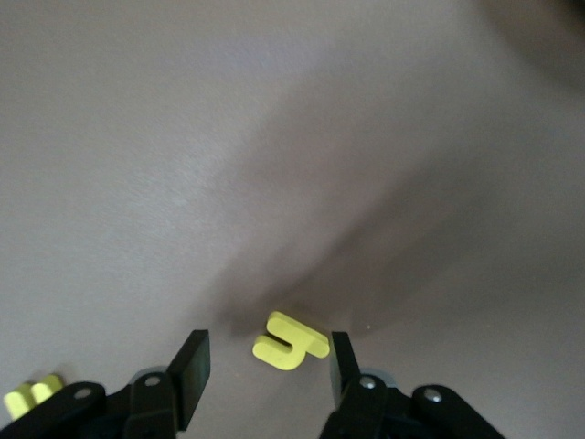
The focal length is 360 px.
1. Are the camera and pixel 373,152 separated by more than 0.3 metres? Answer in JSON.
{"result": false}
2. What distance separates pixel 167,208 from the camera? (Unit: metres) Answer in JSON.
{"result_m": 0.171}
3. Tell me the distance from the camera to pixel 24,240. (Unit: metres) Answer in JSON.
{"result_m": 0.174}
4. Between pixel 235,238 and pixel 167,208, what's the distance? (Unit: metres) Answer in JSON.
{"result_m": 0.036}
5. How far from the camera would you say pixel 286,131 is? (Unit: metres) Answer in JSON.
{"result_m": 0.165}
6. How far does the camera sit from pixel 151,348? (Unit: metres) Answer in JSON.
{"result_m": 0.181}
7. how far pixel 373,152 from pixel 24,240
(Unit: metres) Answer in JSON.
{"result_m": 0.176}
8. Give me the range from the camera to pixel 73,280. (Unit: metres) Answer in JSON.
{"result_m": 0.176}
